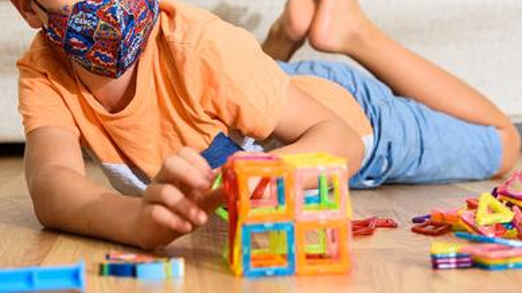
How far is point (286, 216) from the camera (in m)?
0.929
